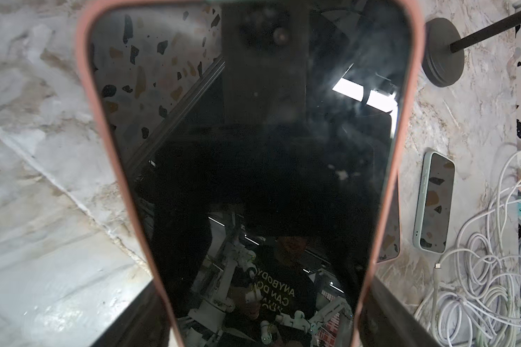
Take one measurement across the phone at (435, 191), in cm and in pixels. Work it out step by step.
Real size ~ 14.8 cm
Edge pixels: (428, 250), (440, 154)
Size in the image = sqrt((440 - 428)**2 + (250 - 154)**2) = 97 px
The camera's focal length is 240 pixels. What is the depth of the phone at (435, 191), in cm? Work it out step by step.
Depth = focal length * real size / size in the image = 240 * 14.8 / 97 = 36.6 cm
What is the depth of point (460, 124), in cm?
44.6
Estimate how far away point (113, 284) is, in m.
0.200
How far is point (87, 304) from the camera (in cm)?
19.2
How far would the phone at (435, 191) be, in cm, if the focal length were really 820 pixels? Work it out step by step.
Depth = focal length * real size / size in the image = 820 * 14.8 / 97 = 125.1 cm
